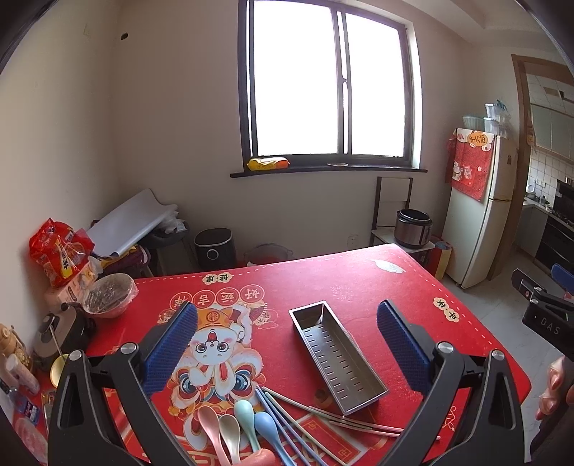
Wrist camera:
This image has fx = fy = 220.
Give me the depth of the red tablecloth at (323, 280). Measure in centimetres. About 66.8 cm.
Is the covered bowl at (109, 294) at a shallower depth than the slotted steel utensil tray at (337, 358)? No.
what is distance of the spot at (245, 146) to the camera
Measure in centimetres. About 129.9 cm.
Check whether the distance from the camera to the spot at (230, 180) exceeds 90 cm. Yes.
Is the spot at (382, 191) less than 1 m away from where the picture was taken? No.
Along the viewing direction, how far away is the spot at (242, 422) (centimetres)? About 28.0 cm.
